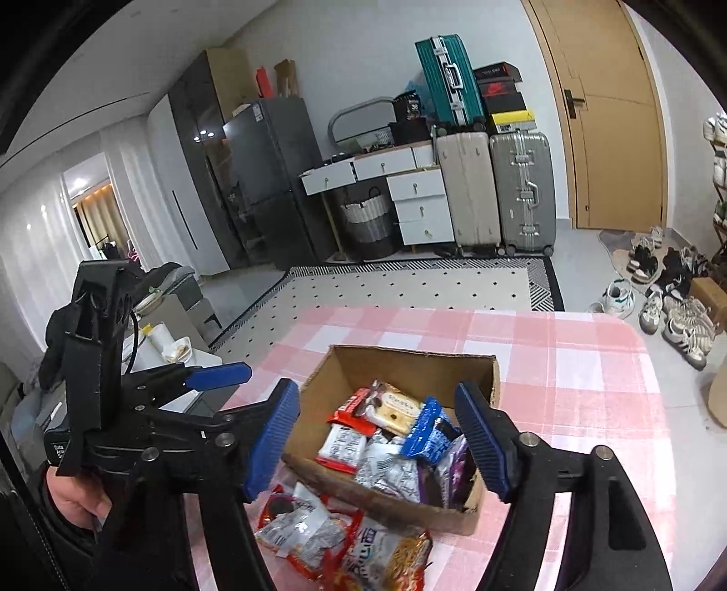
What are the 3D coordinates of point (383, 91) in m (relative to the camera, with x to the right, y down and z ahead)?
(0.061, -1.826, 1.749)

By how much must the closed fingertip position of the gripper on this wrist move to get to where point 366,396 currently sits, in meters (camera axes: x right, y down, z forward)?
(-0.014, 0.072, 0.231)

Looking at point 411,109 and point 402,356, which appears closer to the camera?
point 402,356

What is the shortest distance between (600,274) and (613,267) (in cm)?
17.0

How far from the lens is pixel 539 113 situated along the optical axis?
4.689ft

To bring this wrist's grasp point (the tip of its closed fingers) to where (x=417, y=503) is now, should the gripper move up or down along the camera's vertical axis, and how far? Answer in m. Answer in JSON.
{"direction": "down", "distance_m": 0.107}

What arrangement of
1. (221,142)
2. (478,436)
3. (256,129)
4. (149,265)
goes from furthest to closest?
(149,265) > (221,142) > (256,129) > (478,436)

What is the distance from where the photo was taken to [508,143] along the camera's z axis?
1.32 m

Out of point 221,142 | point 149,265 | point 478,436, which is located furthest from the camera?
point 149,265

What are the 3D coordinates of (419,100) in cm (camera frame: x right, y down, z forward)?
(30.1, -148.6, 150.5)

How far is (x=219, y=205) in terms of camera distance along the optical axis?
264.9 centimetres

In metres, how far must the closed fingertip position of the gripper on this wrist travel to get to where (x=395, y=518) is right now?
0.19

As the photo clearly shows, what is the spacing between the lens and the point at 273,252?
2.66 meters

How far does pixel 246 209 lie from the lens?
252.6 cm

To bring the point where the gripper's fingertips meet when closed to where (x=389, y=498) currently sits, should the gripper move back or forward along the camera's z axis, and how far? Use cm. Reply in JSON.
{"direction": "forward", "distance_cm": 5.7}

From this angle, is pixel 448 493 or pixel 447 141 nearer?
pixel 448 493

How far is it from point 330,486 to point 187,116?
3.68 m

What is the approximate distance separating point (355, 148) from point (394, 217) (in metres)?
0.74

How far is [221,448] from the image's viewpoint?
72 millimetres

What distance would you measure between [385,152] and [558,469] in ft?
6.53

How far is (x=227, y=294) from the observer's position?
2.70 meters

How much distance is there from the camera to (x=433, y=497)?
0.25 meters

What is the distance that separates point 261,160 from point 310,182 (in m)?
0.56

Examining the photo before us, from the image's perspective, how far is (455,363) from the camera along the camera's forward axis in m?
0.30

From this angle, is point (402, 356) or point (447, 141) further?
point (447, 141)

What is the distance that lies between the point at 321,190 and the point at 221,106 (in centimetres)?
151.3

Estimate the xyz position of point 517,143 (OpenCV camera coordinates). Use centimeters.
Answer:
(85.4, -103.2, 129.2)
